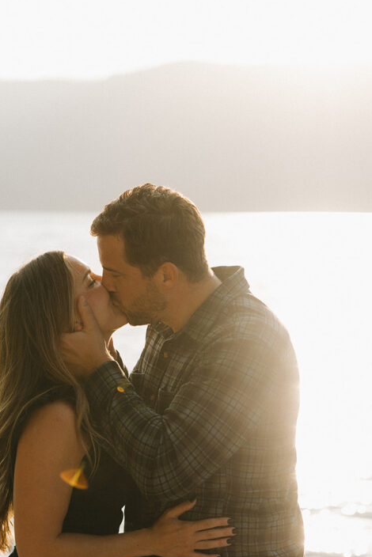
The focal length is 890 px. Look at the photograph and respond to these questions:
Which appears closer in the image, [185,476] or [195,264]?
[185,476]

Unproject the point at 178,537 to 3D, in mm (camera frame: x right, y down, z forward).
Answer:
(-20, 719, 2426)

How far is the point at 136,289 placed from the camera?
280 centimetres

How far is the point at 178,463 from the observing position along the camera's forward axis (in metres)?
2.31

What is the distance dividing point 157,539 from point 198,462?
0.30 m

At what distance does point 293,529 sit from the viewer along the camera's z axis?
2585 millimetres

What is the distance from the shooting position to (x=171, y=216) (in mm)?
2715

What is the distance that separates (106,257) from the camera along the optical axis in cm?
282

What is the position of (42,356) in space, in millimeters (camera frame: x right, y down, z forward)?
(-420, 227, 2567)

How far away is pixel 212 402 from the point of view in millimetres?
2382

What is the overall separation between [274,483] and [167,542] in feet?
1.15

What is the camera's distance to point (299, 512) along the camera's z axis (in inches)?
105

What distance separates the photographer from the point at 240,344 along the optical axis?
2.47 metres

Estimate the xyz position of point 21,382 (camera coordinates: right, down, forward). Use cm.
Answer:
(-48, 31, 257)

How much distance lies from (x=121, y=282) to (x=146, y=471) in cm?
71

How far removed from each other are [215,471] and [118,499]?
1.29ft

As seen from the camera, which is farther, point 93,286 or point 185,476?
point 93,286

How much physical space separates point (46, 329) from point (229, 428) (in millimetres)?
622

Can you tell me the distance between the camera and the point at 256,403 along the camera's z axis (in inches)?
96.0

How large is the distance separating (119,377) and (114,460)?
0.94ft
